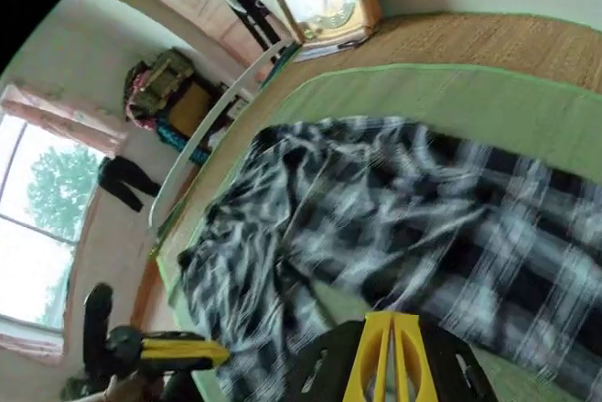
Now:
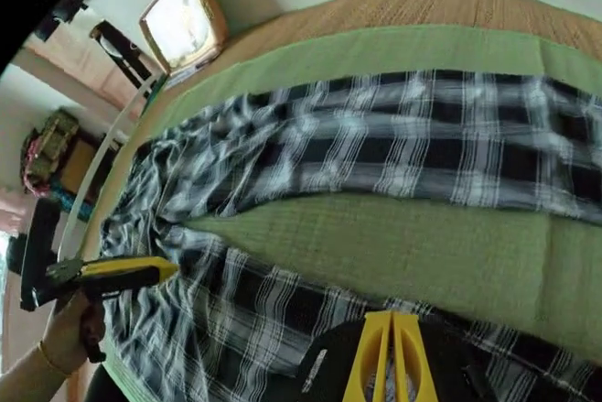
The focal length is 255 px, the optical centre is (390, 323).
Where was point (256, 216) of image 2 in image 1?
hidden
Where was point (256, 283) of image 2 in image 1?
out of view
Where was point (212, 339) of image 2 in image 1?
out of view
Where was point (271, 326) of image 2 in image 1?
out of view
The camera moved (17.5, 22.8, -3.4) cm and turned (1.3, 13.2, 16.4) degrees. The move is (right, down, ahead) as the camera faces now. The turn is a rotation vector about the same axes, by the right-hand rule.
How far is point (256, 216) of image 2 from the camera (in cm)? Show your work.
Match in image 1: hidden, so can't triangulate
Estimated depth ≈ 28.1 cm
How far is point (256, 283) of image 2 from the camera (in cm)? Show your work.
Match in image 1: out of view, so can't triangulate
Estimated depth ≈ 26.2 cm
